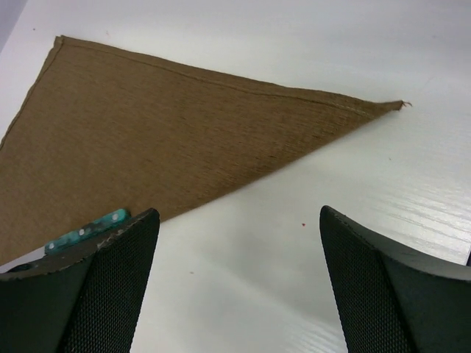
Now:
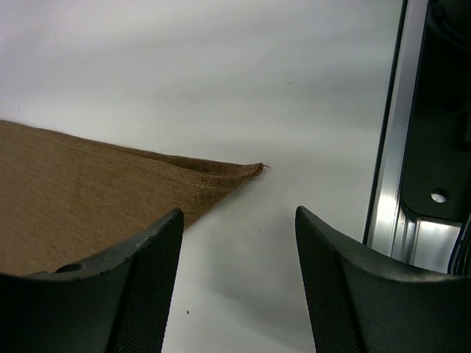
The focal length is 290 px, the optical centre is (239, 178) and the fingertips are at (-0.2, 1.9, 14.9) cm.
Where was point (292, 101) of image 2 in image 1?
[436, 51]
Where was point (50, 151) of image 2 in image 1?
[149, 73]
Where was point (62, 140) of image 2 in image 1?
[165, 64]
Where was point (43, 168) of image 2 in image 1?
[139, 89]
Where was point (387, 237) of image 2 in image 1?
out of view
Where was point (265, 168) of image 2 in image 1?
[406, 104]
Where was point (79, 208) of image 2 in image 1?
[182, 127]
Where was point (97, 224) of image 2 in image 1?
[204, 143]
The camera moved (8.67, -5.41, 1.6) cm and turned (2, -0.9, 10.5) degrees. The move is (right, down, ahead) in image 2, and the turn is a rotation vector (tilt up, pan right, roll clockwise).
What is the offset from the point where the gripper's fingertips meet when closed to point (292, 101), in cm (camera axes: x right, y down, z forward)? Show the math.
Same point in image 1: (436, 51)
Lens distortion: small
With the camera's turn undone = (436, 51) rotated by (-2, 0.9, -10.5) degrees = (414, 28)
Parallax in x = 414 - 292 = 122 px
Pixels from centre = 414 - 239 = 175 px
Depth = (focal length * move right - pixels from centre * move ahead) / parallax = (290 * 8.67 - 175 * 1.6) / 122 = (2514.3 - 280) / 122 = 2234.3 / 122 = 18.3 cm
Right of the camera = (x - centre x) * depth / focal length = (292 - 239) * 18.3 / 290 = 3.3 cm
Down from the camera = (y - centre y) * depth / focal length = (101 - 178) * 18.3 / 290 = -4.9 cm
From the fingertips = (right, down, depth) - fingertips = (3.3, -4.9, 18.3) - (-0.2, 1.9, 14.9) = (3.5, -6.8, 3.4) cm
If I closed now, would that point be between the fingertips? no
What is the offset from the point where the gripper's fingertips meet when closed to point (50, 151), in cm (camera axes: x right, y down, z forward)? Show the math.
Same point in image 1: (149, 73)
Lens distortion: small
With the camera's turn undone = (149, 73) rotated by (-2, 0.9, -10.5) degrees = (138, 102)
Parallax in x = 138 - 50 = 88 px
Pixels from centre = 138 - 239 = -101 px
Depth = (focal length * move right - pixels from centre * move ahead) / parallax = (290 * 8.67 - (-101) * 1.6) / 88 = (2514.3 - (-161.6)) / 88 = 2675.9 / 88 = 30.4 cm
Right of the camera ≈ -20.2 cm
Down from the camera ≈ -2.9 cm
From the fingertips = (right, down, depth) - fingertips = (-20.2, -2.9, 30.4) - (-0.2, 1.9, 14.9) = (-20.0, -4.8, 15.5) cm
If I closed now, would that point be between the fingertips? no
